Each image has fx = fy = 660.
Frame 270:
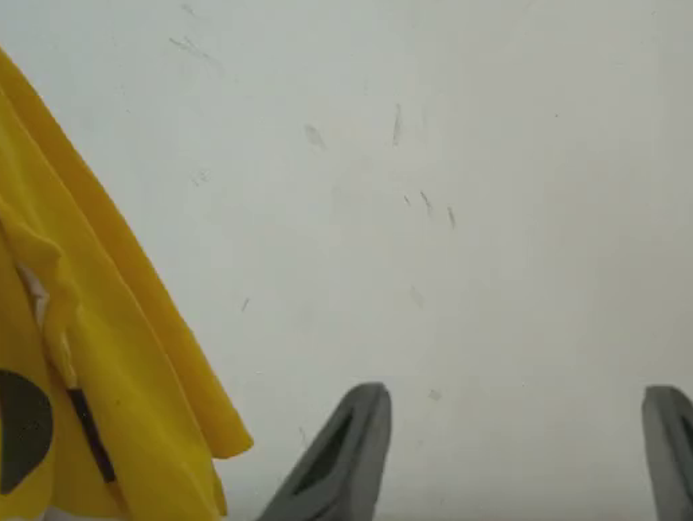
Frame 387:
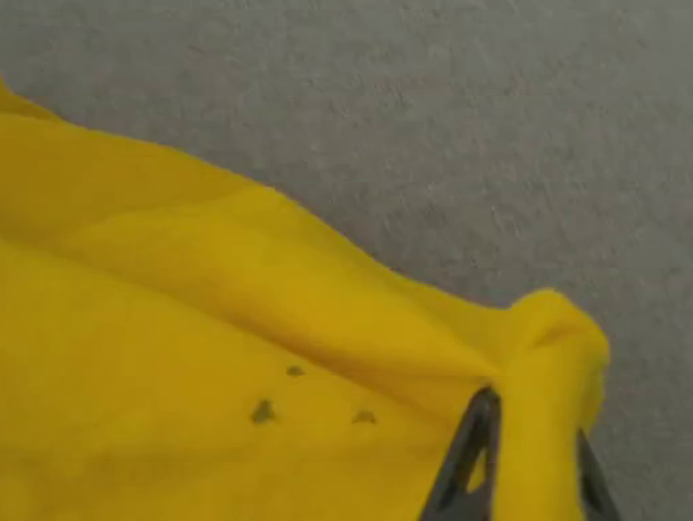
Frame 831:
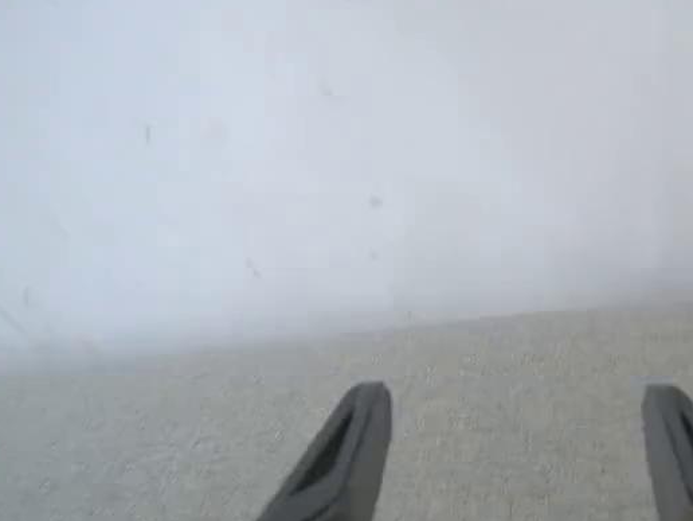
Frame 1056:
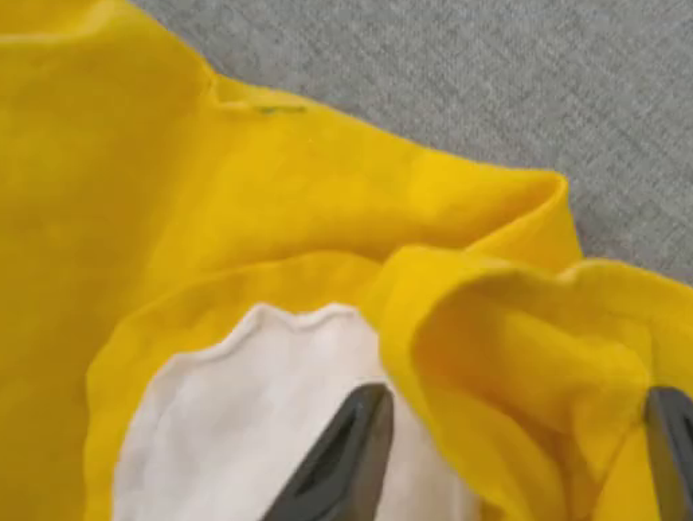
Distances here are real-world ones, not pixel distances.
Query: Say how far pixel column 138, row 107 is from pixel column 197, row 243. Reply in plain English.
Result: My estimate is 1.0 inches.
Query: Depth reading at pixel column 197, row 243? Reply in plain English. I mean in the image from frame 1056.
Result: 5.1 inches, roughly.
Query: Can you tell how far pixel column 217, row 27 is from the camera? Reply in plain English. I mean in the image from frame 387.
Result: Maybe 10.5 inches.
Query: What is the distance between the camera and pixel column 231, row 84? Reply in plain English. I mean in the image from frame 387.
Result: Pixel column 231, row 84 sits about 9.7 inches away.
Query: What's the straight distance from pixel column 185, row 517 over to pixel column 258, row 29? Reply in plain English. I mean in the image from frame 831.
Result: roughly 11.8 inches
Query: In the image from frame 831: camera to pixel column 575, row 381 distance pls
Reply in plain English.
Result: Its depth is about 13.6 inches.
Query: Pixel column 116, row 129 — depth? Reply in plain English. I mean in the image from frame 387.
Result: Pixel column 116, row 129 sits about 9.4 inches away.
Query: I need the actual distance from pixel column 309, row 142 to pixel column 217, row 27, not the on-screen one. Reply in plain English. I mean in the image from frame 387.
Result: They're about 2.7 inches apart.
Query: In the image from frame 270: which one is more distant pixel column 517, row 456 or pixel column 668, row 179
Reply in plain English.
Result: Pixel column 517, row 456 is deeper.
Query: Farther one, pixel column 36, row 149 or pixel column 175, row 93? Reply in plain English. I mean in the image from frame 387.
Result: It would be pixel column 175, row 93.
